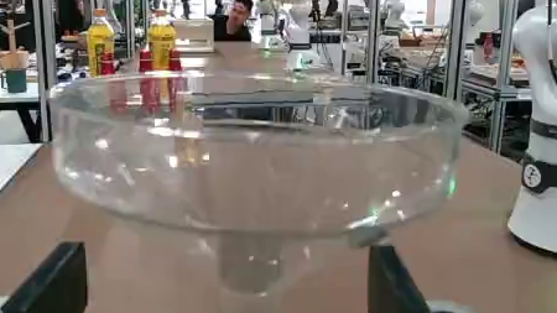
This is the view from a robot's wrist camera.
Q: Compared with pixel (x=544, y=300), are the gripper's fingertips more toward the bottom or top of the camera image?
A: top
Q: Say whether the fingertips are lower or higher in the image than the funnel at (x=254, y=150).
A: lower
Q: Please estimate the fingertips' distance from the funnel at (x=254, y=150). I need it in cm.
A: 6.5
